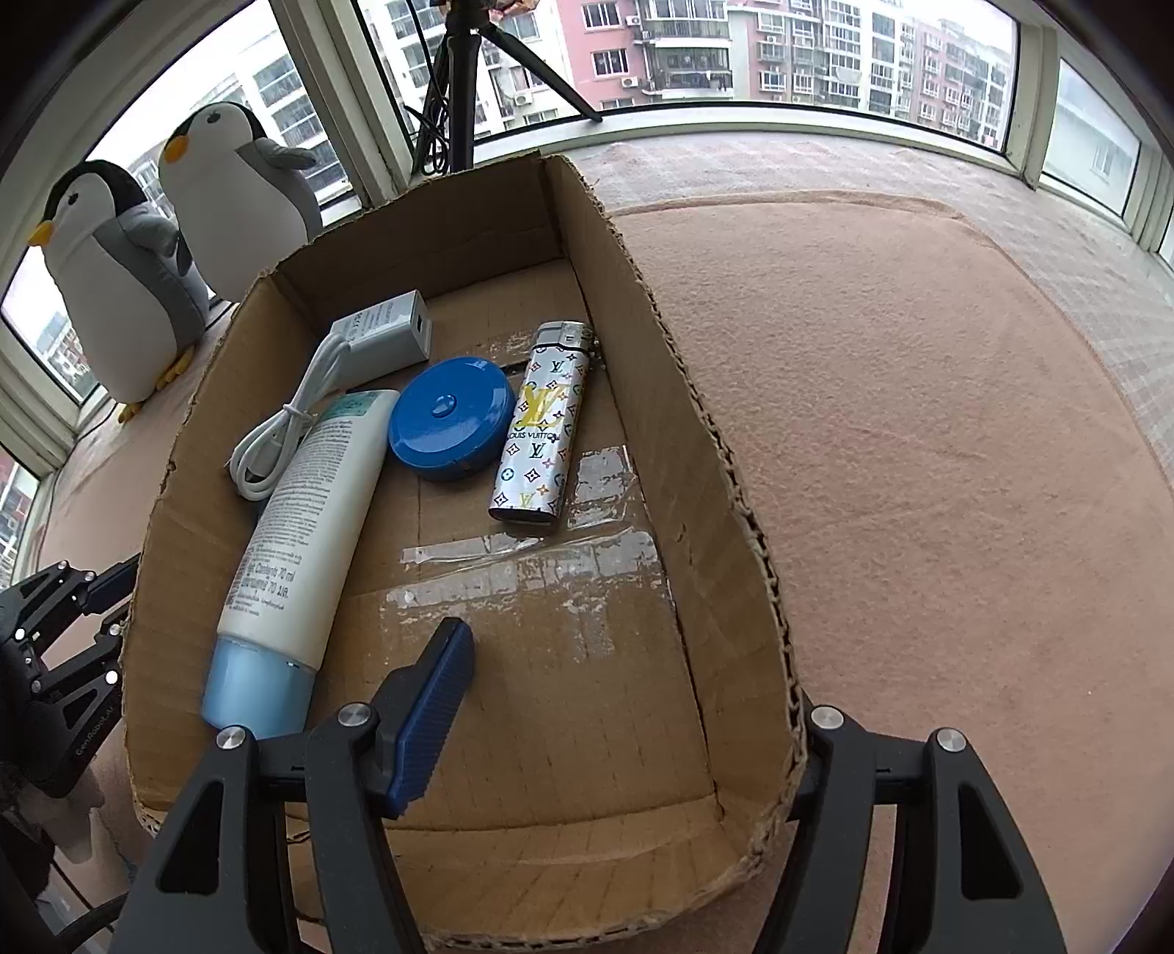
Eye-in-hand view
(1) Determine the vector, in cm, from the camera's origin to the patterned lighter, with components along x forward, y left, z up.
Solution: (15.7, 1.7, 2.5)
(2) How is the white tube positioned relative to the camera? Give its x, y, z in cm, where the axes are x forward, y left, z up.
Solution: (13.9, 9.9, -0.4)
